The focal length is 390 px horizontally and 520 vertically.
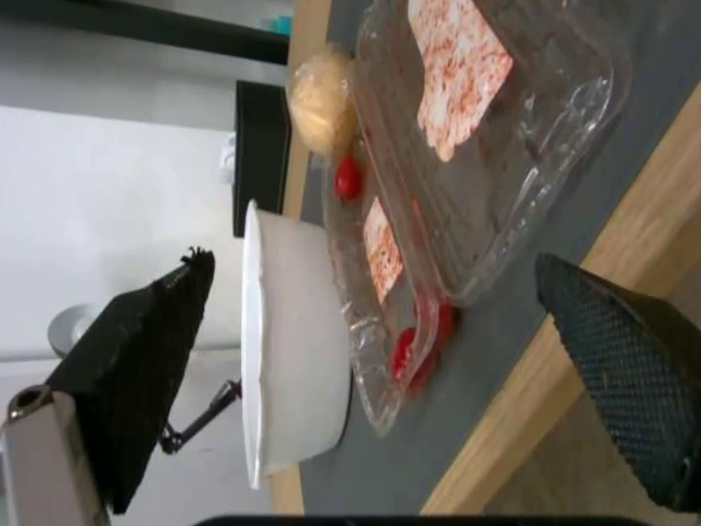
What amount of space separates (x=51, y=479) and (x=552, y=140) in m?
0.180

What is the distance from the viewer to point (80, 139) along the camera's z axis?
72.0 cm

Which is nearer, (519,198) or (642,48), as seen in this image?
(642,48)

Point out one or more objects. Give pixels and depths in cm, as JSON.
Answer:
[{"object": "tray", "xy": [478, 152], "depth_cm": 20.6}]

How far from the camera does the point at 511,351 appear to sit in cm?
18.8

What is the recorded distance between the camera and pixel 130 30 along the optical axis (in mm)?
763

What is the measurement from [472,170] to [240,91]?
24.16 inches

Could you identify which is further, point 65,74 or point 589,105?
point 65,74

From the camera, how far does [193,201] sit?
2.821ft

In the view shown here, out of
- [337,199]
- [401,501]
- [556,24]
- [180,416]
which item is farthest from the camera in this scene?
[180,416]

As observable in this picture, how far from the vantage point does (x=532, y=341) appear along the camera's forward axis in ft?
0.581

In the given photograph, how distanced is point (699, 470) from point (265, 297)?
11.84 inches

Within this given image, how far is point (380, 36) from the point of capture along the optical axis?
1.041 feet

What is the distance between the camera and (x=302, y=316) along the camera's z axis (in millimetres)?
352

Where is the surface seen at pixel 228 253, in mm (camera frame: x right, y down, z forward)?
(-306, -19, 961)

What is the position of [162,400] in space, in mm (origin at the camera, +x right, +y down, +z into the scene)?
(-46, 25, 94)

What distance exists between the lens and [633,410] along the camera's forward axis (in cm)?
8.3

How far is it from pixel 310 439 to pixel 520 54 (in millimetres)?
309
